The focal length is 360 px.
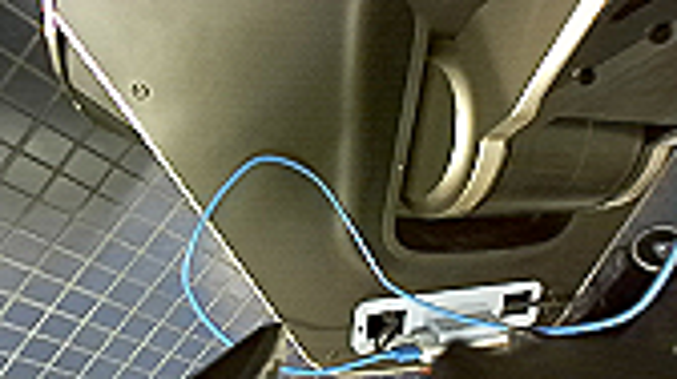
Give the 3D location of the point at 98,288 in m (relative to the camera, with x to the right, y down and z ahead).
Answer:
(-0.383, 0.145, 0.589)

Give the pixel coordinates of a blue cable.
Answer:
[316,183]

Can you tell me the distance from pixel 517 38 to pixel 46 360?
0.797m

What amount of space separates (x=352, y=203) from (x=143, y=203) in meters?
0.411

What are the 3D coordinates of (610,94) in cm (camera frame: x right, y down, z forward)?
(14.5, -5.5, 18.7)

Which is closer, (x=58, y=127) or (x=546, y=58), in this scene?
(x=546, y=58)

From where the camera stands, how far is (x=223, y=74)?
0.246 meters

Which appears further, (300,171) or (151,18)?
(300,171)

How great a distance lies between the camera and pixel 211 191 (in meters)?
0.261

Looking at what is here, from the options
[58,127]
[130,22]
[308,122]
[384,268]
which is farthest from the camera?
[58,127]

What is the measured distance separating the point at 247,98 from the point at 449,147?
5.56 inches

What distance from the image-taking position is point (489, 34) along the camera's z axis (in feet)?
0.676

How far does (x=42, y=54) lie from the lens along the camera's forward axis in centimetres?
45.5

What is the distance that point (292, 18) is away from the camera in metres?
0.250

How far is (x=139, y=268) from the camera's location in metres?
0.598

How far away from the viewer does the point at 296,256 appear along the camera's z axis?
0.297 metres

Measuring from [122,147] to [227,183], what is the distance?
37.3 centimetres

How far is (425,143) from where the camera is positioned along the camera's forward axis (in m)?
0.254
